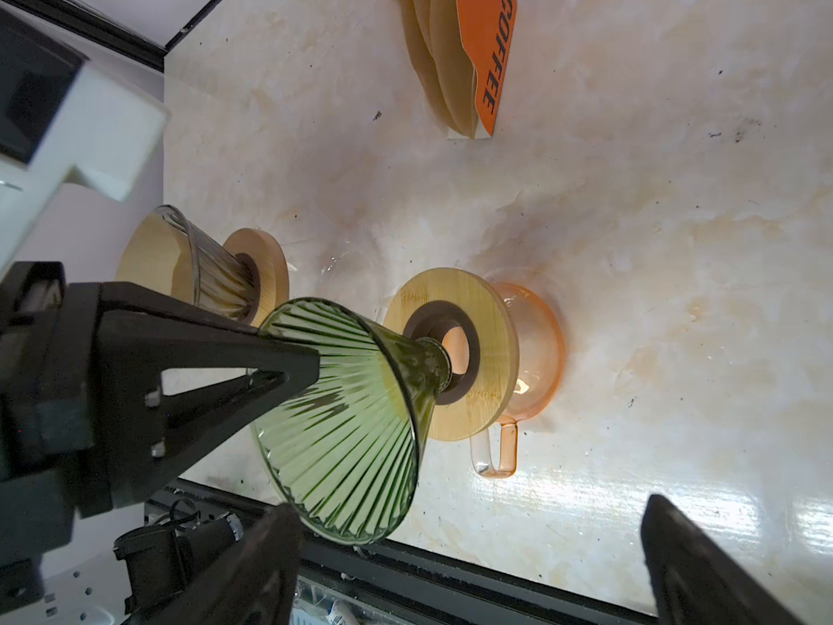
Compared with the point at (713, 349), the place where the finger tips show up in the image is lower.
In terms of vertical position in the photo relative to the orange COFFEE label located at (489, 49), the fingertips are further down.
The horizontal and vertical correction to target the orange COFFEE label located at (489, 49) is 0.019 m to the right and 0.112 m up.
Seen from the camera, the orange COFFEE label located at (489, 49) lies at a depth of 0.302 m.
